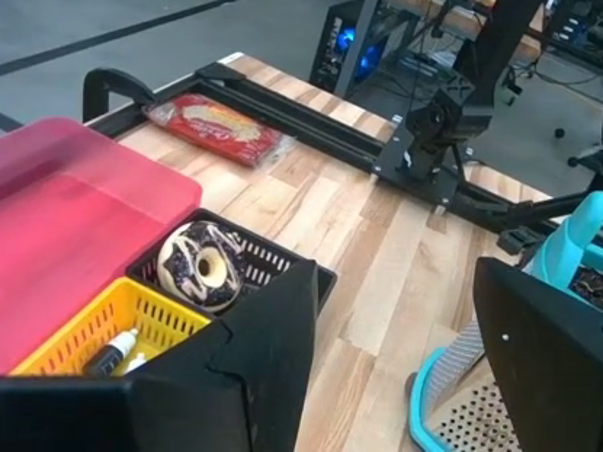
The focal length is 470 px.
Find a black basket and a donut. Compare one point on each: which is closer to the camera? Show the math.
Black basket: pixel (270, 260), depth: about 46.6 cm
Donut: pixel (199, 262), depth: about 41.4 cm
Depths: 41.4 < 46.6
Closer: donut
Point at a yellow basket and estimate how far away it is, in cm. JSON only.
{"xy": [128, 307], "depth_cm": 38.4}
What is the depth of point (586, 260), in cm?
34.6
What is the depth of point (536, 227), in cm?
71.0
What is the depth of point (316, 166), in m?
0.684
